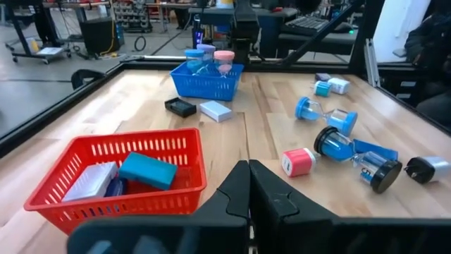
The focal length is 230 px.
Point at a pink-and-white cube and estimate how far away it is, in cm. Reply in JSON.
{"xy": [298, 161], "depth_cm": 29.4}
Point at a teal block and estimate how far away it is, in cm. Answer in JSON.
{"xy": [147, 170], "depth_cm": 27.1}
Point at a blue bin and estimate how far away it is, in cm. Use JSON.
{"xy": [206, 80], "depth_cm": 49.9}
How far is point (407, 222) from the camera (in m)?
0.035
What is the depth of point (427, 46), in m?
0.689
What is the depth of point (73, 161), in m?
0.260
